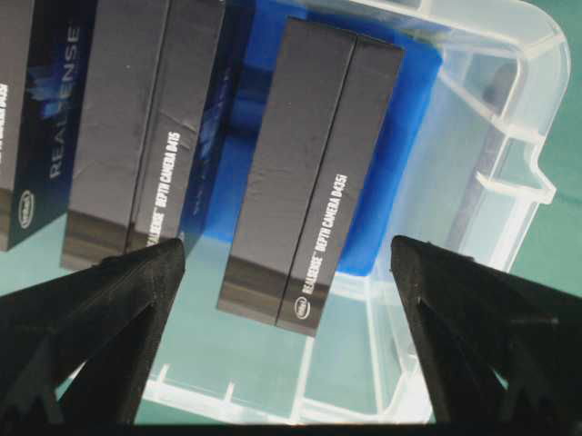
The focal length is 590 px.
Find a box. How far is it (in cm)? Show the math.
Location: (122, 73)
Endpoints: (80, 127), (144, 139)
Apparent span = √((144 − 80)² + (139 − 127)²) = 65 px
True span ≈ 3.0 cm
Depth = focal length × true span / apparent span = 590 × 3.0 / 65 = 27.2 cm
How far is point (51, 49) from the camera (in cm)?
28.4
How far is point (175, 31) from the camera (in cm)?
25.1
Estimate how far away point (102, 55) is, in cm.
25.9
